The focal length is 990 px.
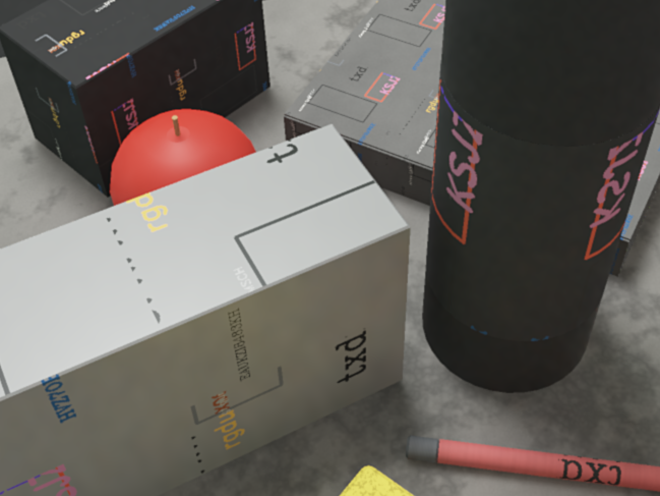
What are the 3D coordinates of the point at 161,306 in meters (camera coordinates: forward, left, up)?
(0.333, 0.057, -0.019)

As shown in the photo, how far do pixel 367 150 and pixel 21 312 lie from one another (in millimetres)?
211

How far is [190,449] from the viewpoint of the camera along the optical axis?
388mm

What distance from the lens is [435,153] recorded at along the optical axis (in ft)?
1.19

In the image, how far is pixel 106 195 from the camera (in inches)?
19.87

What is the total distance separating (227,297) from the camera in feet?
1.10

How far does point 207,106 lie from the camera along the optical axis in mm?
525

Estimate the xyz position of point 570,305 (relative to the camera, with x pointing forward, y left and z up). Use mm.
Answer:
(382, -93, -22)

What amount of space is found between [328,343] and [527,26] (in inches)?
5.99

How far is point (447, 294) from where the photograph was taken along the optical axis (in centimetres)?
39.9

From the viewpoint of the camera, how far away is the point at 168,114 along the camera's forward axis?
454 mm

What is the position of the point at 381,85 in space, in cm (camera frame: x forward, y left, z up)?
(51.6, -2.7, 8.5)

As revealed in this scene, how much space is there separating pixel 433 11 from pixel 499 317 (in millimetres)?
232

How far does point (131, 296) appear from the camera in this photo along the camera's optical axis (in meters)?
0.34

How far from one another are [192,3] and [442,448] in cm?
24.6

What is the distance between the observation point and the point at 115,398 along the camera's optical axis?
341 millimetres

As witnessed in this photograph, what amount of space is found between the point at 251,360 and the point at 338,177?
7.5 centimetres

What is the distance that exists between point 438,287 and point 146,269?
0.12 metres
